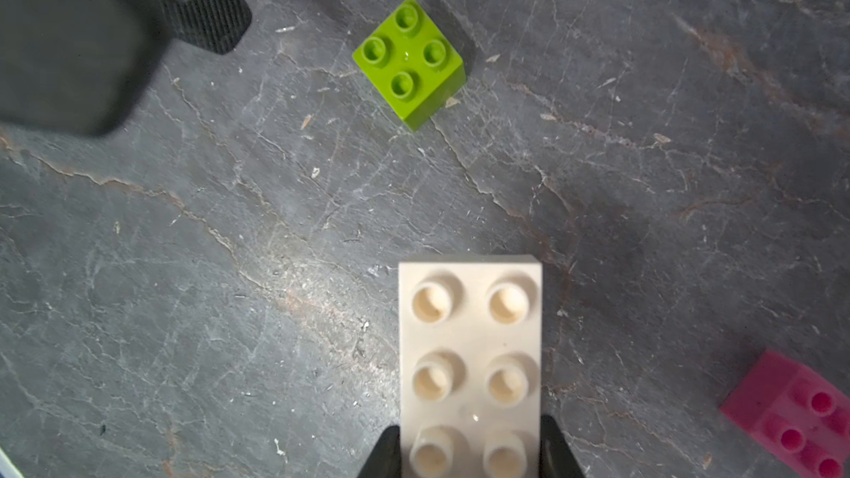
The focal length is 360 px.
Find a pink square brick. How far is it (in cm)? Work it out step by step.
Location: (786, 406)
Edge pixels: (772, 453), (828, 382)
Apparent span = √((828 − 772)² + (453 − 382)²) = 90 px
Real span ≈ 3.1 cm
Distance from the camera = focal length × real span ÷ apparent span = 360 × 3.1 ÷ 90 = 12.4 cm
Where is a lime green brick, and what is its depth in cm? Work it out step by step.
Location: (407, 57)
Edge pixels: (378, 90), (444, 37)
Apparent span = √((444 − 378)² + (90 − 37)²) = 85 px
Real span ≈ 3.1 cm
Distance from the camera = focal length × real span ÷ apparent span = 360 × 3.1 ÷ 85 = 13.1 cm
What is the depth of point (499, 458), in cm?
8.2
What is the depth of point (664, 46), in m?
0.148
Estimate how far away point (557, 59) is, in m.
0.152
